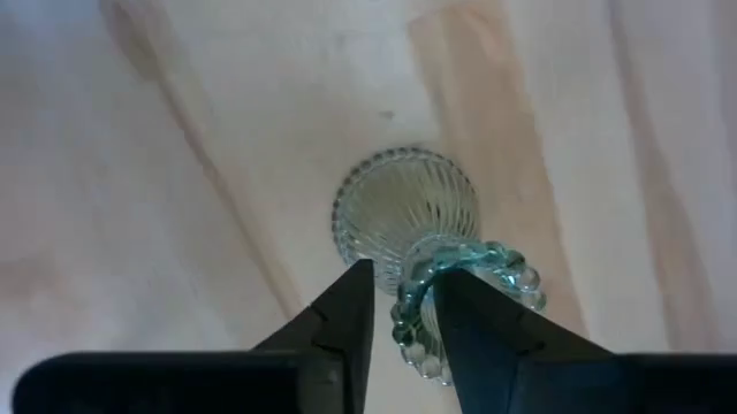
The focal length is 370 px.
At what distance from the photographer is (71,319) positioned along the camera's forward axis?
164 millimetres

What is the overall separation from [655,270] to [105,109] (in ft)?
0.871

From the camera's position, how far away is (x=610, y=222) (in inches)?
7.14

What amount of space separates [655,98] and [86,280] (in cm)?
26.6

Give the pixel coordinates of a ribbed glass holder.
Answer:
[405,213]

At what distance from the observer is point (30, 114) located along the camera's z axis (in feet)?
0.469

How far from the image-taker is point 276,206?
0.162 metres

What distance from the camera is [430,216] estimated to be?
161 mm

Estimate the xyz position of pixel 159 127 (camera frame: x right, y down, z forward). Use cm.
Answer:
(-8.6, -3.4, 14.9)

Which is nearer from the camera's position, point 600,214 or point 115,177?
point 115,177

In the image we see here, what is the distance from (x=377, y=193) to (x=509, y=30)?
8.8 cm

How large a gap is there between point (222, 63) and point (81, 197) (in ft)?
0.265

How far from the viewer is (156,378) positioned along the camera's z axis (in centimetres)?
3.6

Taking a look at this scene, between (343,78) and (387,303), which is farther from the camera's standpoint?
(387,303)

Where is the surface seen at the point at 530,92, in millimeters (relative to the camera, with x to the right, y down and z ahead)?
(69, -51, 162)

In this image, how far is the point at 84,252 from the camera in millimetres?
158

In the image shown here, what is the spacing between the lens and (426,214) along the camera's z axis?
0.161 metres

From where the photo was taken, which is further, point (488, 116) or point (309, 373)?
point (488, 116)
